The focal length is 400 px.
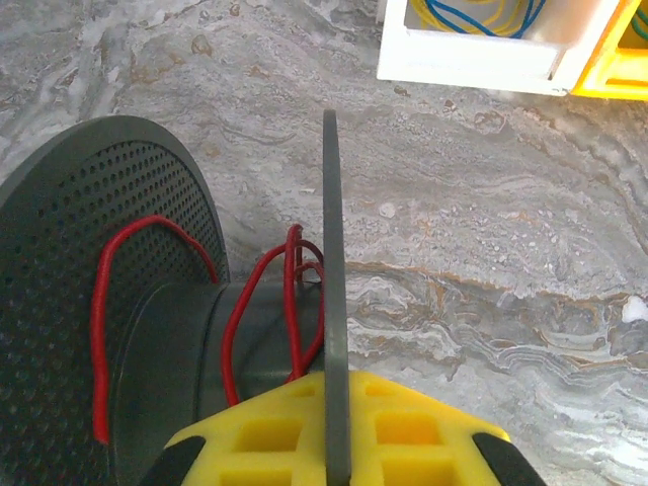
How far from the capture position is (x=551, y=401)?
0.837 ft

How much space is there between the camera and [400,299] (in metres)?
0.257

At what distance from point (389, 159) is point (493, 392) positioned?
16.6cm

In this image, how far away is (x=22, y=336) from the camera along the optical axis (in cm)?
8.9

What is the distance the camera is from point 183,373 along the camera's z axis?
124 mm

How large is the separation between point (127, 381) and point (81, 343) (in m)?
0.021

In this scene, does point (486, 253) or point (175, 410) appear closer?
point (175, 410)

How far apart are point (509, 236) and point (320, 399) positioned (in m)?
0.227

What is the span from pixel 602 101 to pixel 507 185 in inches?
3.68

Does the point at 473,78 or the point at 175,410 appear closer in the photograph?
the point at 175,410

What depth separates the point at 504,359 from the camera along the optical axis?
0.841 ft

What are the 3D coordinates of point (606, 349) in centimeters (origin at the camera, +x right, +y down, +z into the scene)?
(18.4, 7.0, 25.9)

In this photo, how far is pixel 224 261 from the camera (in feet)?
0.710

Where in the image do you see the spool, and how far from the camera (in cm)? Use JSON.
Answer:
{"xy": [61, 253], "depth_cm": 10.1}

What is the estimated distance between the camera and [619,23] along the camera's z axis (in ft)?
0.702

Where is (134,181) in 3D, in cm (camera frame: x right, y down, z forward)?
(-6.5, -2.1, 13.2)

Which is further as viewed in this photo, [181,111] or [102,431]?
[181,111]

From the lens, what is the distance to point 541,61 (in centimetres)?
23.1
